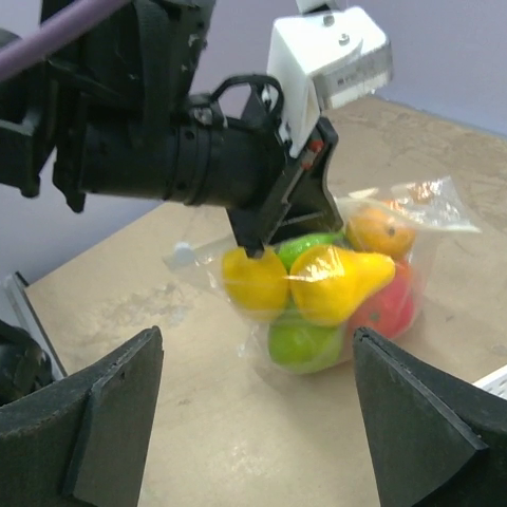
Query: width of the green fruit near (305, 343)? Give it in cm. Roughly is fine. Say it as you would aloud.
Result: Seven centimetres
